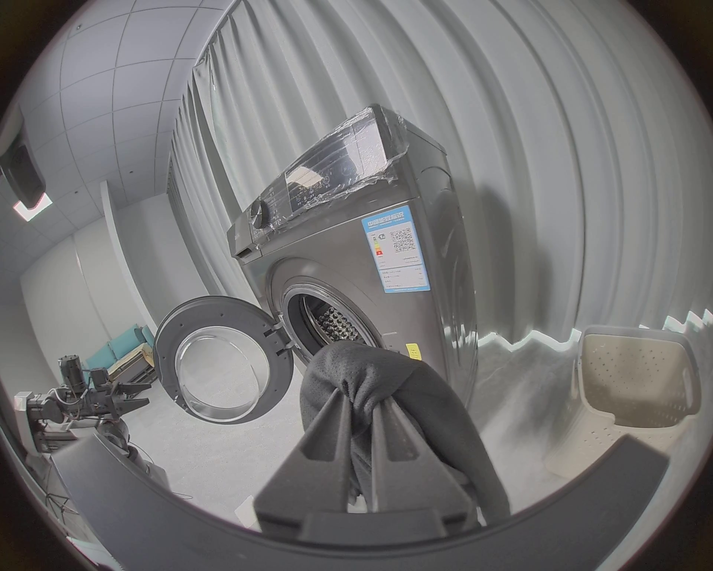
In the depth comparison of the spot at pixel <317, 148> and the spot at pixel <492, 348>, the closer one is the spot at pixel <317, 148>.
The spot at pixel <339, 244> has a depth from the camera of 290 millimeters.
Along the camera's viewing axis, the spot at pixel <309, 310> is 623 millimeters out.
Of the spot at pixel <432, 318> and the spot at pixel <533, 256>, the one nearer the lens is the spot at pixel <432, 318>.
